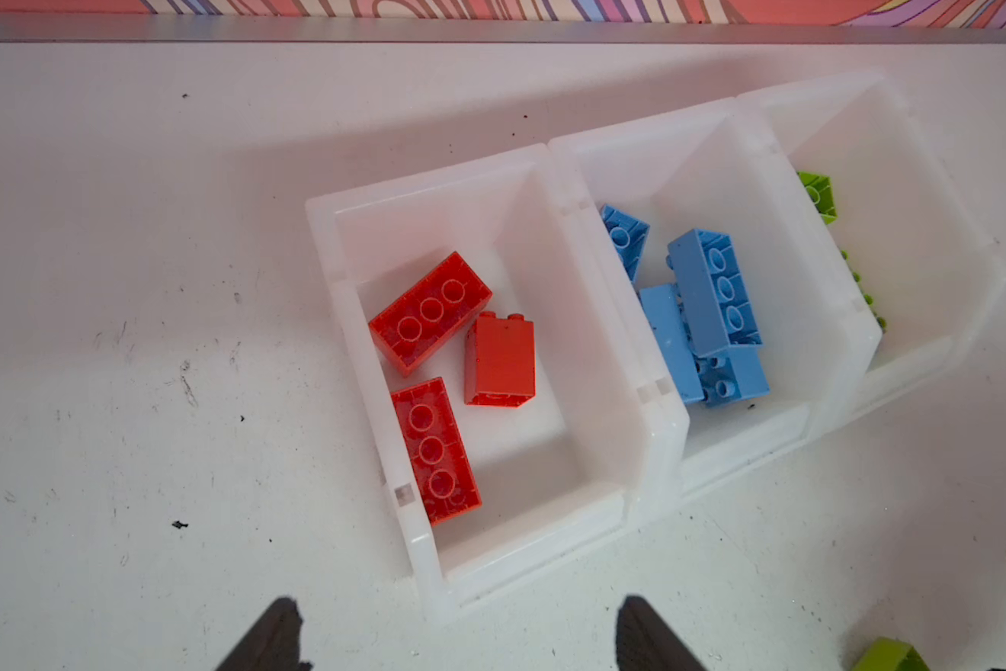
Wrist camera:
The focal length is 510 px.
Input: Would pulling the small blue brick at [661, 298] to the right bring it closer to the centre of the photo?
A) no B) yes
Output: A
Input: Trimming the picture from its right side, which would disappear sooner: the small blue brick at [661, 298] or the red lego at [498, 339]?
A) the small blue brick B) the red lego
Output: A
